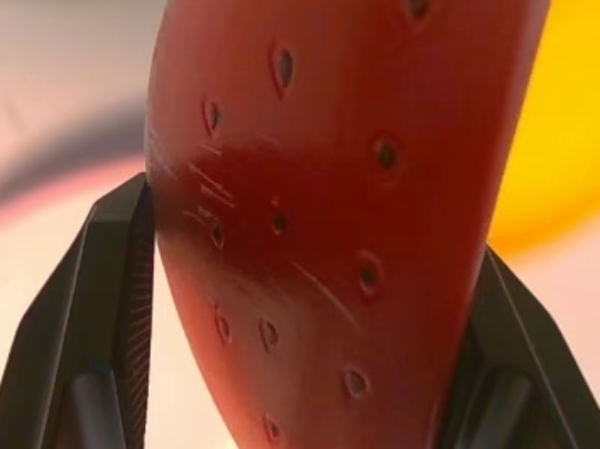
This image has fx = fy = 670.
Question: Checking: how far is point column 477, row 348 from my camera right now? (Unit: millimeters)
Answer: That's 92 mm.

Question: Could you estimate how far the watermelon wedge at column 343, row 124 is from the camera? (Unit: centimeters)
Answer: Around 8.3 cm.

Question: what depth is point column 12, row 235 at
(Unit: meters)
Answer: Approximately 0.196 m.

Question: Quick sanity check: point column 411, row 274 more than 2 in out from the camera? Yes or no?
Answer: Yes

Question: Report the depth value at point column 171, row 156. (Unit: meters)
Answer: 0.112 m or so.

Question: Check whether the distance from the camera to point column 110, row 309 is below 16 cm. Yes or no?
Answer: Yes

